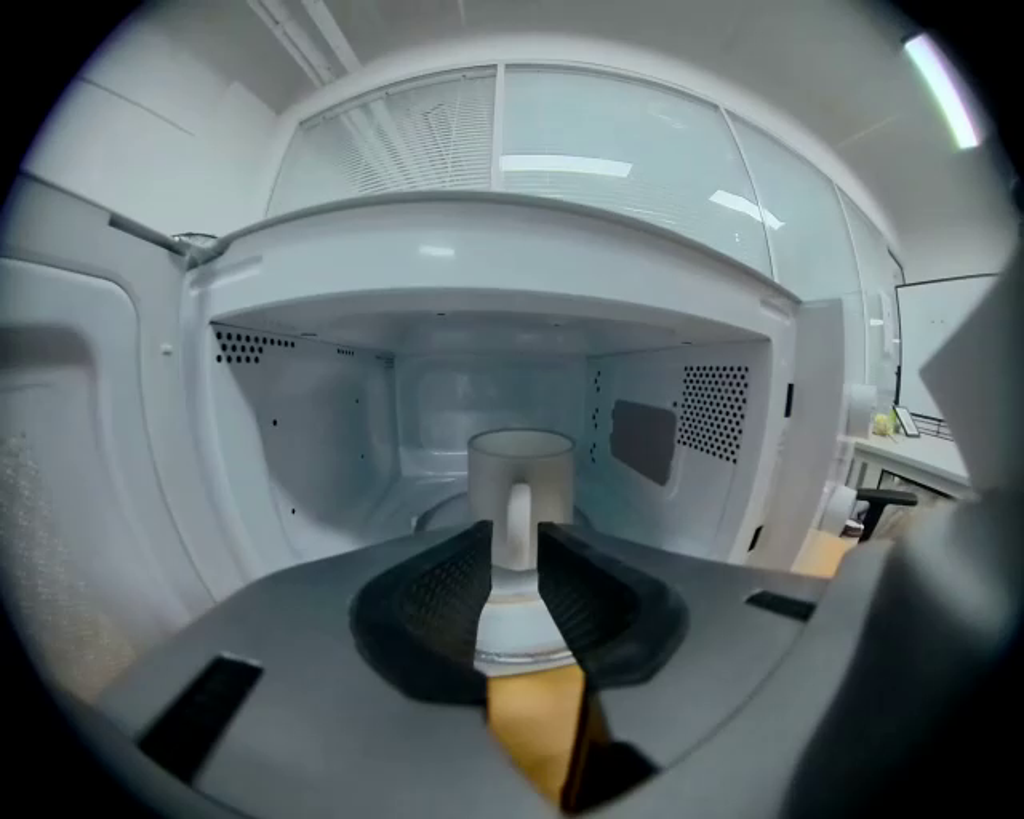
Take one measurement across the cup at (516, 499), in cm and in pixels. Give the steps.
Physical size ≈ 6.9 cm
Edges: (469, 499), (573, 499)
Size in the image = 573 - 469 = 104 px
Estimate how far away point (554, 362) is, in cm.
35.8
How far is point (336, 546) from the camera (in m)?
0.154
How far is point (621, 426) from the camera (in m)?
0.274
